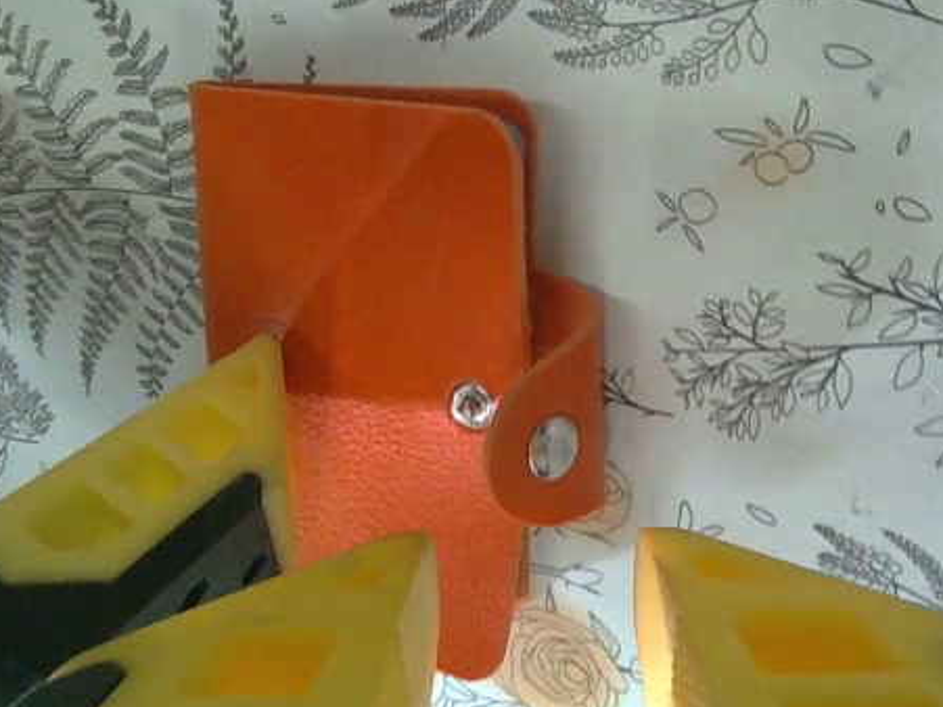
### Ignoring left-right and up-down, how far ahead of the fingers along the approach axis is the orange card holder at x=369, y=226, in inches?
That'd be 2.3 in.

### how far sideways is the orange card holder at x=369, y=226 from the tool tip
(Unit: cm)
Best guess: 2.7 cm to the left.

